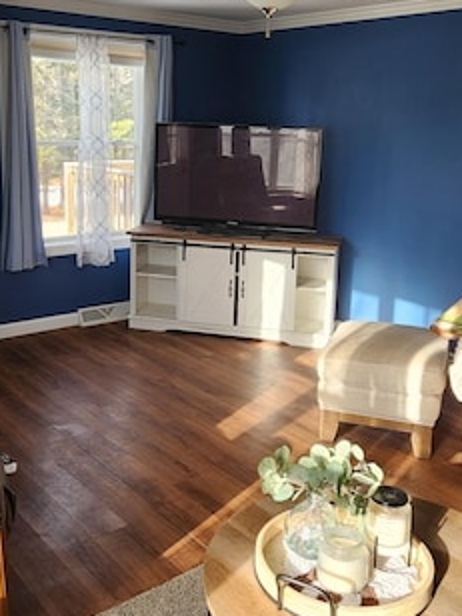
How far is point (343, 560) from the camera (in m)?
1.48
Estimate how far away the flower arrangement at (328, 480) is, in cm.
154.8
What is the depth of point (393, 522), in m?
1.59
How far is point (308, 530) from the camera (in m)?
1.62
